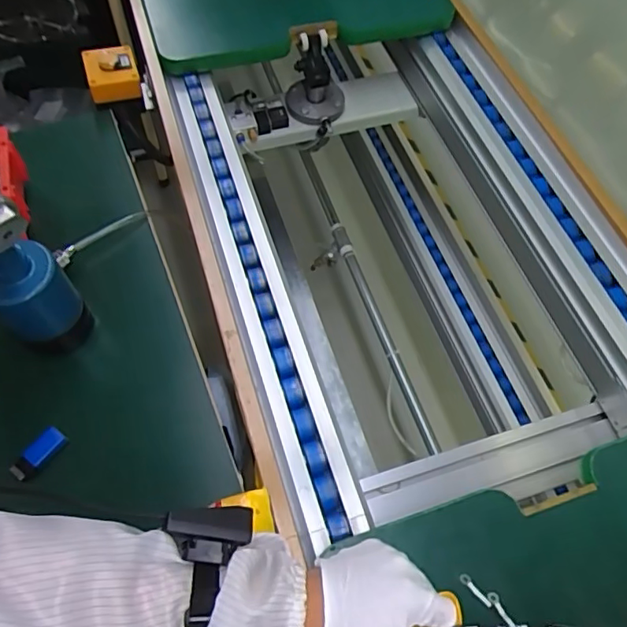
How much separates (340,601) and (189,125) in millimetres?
695

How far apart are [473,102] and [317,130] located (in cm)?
27.7

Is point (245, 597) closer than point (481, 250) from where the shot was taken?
Yes

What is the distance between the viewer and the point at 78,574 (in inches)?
14.29

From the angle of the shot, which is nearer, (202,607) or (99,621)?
(99,621)

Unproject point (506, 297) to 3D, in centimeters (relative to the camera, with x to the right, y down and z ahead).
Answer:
(67.4, -5.6, 184.1)

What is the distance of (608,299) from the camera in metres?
0.69

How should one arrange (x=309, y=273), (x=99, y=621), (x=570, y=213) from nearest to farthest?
(x=99, y=621)
(x=570, y=213)
(x=309, y=273)

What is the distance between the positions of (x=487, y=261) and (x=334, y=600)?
1653mm

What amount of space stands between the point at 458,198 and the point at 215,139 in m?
1.41

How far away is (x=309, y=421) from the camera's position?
58.6 cm

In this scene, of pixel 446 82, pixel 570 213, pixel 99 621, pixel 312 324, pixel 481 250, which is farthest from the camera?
pixel 481 250

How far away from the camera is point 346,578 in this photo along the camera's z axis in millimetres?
425

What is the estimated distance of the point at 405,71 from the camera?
100.6cm

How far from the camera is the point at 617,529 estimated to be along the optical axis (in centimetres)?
51.8

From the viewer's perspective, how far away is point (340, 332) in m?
1.46

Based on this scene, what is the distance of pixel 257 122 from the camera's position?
971 millimetres

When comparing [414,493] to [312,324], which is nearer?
[414,493]

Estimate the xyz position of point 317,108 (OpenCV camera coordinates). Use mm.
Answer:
(8, -379, 975)

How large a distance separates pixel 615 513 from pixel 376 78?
2.809 ft

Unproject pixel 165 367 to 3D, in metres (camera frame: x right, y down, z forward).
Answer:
(-0.189, 0.069, 0.675)

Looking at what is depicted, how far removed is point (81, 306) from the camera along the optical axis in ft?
2.01

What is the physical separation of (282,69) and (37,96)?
0.88m
